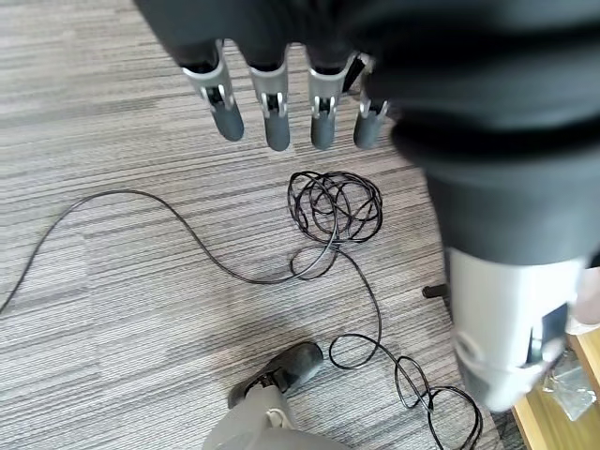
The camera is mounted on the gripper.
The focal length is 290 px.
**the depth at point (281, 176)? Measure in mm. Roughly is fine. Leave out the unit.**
697

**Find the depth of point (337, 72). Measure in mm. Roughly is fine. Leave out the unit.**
124

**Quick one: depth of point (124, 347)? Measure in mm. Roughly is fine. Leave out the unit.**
530

